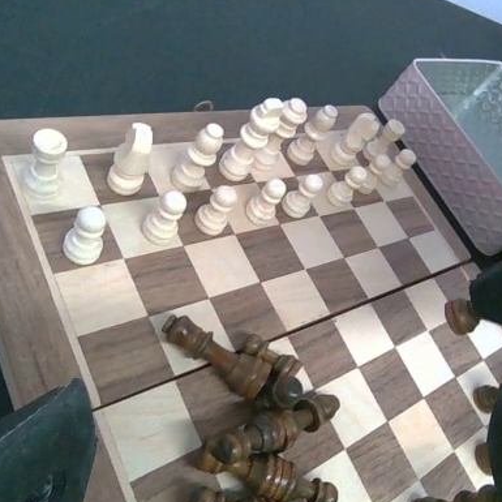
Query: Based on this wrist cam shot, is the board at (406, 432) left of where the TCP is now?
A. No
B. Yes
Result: A
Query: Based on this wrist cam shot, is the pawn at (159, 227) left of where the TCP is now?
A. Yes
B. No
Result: A
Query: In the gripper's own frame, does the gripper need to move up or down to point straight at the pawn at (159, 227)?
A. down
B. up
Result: A
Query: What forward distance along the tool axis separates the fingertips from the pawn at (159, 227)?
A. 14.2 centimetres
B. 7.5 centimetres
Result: A
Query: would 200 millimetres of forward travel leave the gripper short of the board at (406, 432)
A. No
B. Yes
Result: A
